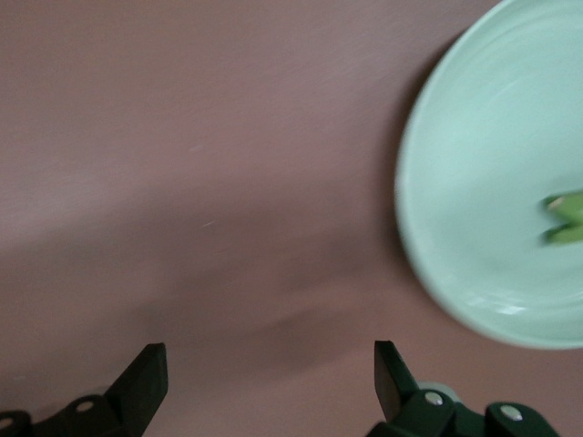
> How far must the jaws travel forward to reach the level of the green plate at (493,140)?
0.046 m from the fingertips.
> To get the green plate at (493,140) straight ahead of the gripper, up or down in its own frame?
Move the gripper up.
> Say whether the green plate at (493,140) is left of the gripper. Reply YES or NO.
NO
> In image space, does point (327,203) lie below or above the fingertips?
Point (327,203) appears above the fingertips in the picture.
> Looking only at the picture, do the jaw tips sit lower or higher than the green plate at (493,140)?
The jaw tips are lower in the picture.
